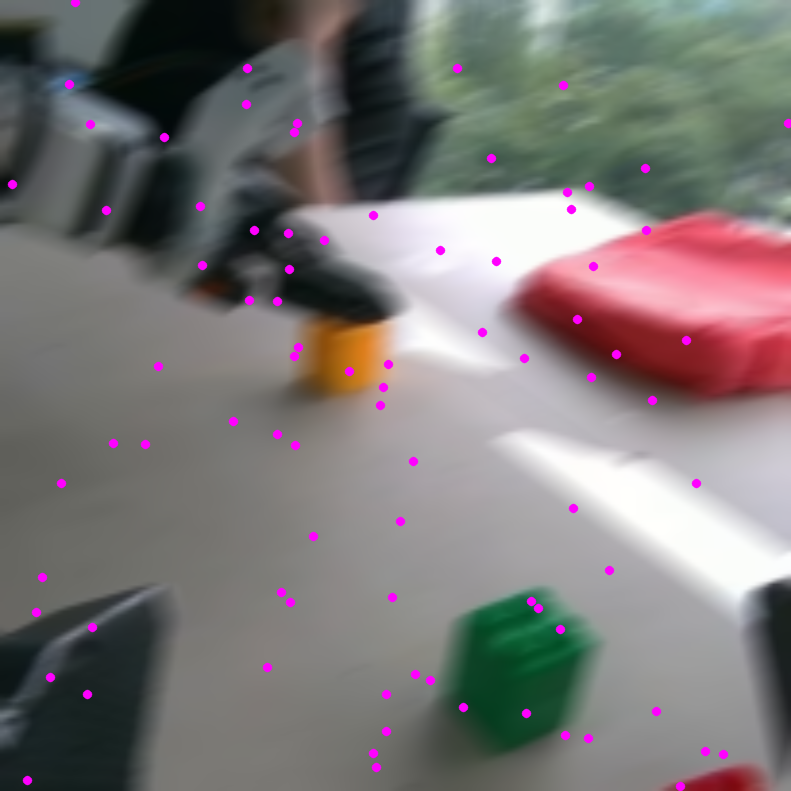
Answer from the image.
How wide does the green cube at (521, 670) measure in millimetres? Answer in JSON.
{"result_mm": 47}
